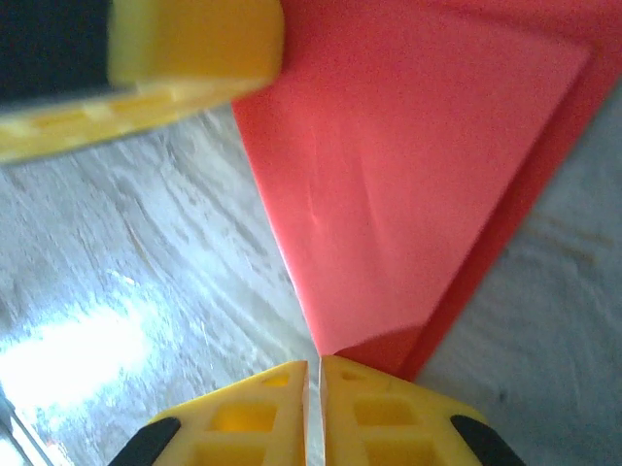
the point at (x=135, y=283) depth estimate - 13.4 centimetres
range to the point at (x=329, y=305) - 8.9 centimetres
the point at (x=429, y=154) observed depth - 7.0 centimetres
